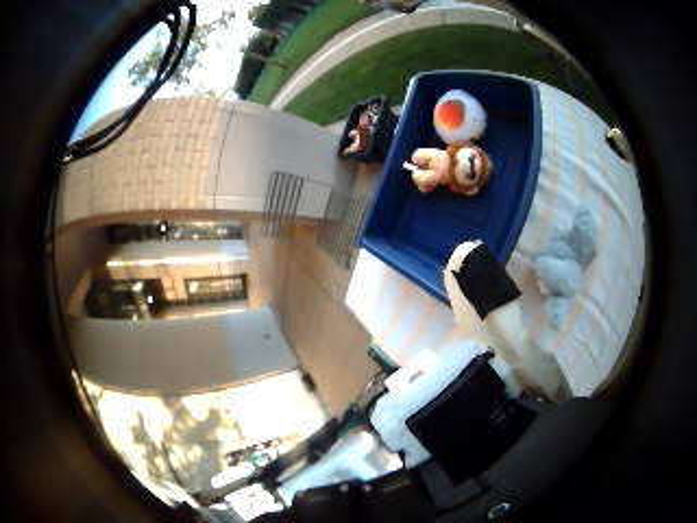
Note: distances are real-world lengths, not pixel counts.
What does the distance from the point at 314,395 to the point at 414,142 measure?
11.354ft

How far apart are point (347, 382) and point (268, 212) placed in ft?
6.785

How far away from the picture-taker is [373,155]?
106.6 cm

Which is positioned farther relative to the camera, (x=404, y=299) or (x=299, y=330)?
(x=299, y=330)

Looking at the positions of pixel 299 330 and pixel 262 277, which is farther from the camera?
pixel 262 277

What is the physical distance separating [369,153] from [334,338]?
194.8cm

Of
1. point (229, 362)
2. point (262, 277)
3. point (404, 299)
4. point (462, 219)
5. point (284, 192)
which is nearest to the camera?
point (462, 219)

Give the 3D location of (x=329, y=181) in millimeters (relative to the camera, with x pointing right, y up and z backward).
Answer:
(-157, 677, -1398)

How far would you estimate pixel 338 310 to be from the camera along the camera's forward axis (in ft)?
5.884

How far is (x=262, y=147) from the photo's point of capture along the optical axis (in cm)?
95.4

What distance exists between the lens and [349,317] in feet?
5.444

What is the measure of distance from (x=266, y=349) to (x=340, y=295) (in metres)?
2.565

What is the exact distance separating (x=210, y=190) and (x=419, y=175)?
1.256 metres

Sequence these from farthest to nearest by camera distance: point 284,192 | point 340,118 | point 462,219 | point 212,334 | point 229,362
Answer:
point 212,334, point 229,362, point 340,118, point 284,192, point 462,219

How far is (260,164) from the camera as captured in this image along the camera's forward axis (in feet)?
3.291

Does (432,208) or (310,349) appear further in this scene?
(310,349)

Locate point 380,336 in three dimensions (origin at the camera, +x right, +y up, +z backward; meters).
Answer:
(0.087, -0.213, -0.410)

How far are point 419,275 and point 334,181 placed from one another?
55.24 inches

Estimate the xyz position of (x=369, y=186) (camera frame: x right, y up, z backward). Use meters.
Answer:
(0.195, 0.639, -1.406)

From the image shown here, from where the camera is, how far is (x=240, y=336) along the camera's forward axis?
10.031 feet

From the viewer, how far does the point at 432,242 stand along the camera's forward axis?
12.00 inches

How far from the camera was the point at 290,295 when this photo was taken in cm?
285.5

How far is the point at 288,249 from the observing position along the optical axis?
111.71 inches
